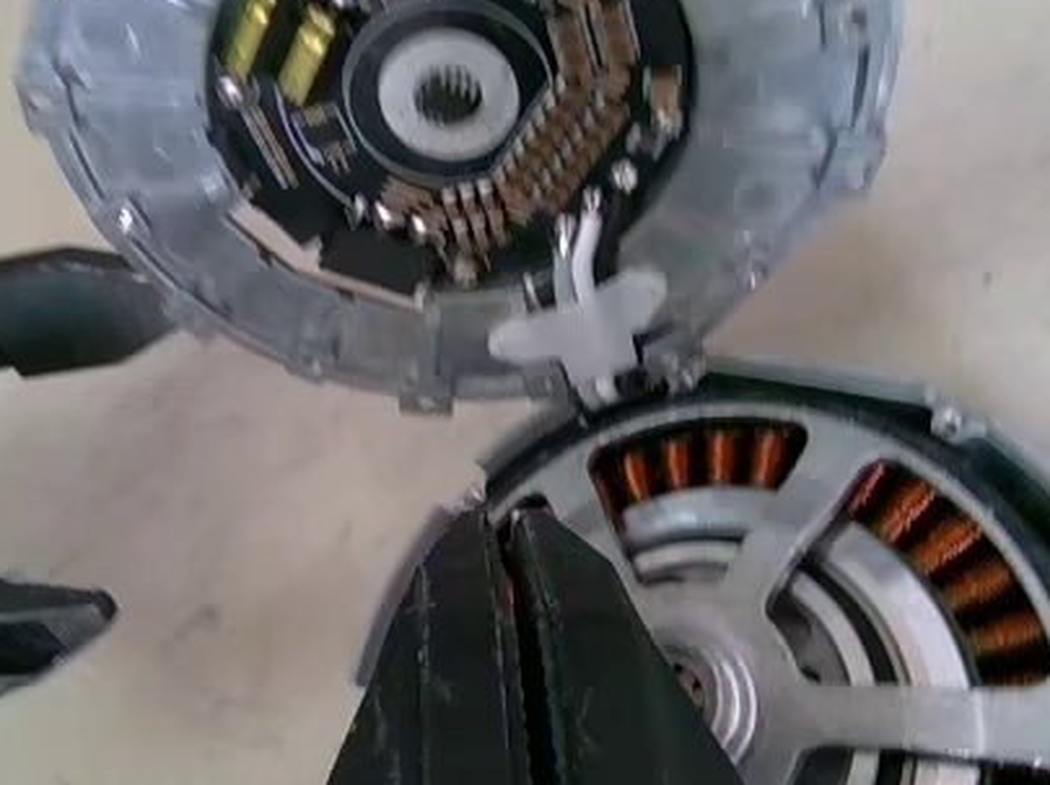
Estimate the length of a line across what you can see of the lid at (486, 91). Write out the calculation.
Physical size ≈ 8.7 cm
Endpoints: (22, 91), (890, 91)
Apparent size = 890 − 22 = 868 px
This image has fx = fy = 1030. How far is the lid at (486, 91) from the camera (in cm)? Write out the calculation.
Distance = focal length × physical size ÷ apparent size = 1030 × 8.7 ÷ 868 = 10.3 cm
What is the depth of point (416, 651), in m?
0.076
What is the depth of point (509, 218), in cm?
11.7
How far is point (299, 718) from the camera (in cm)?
18.3
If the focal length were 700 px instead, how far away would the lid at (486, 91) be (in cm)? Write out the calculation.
Distance = focal length × physical size ÷ apparent size = 700 × 8.7 ÷ 868 = 7.0 cm
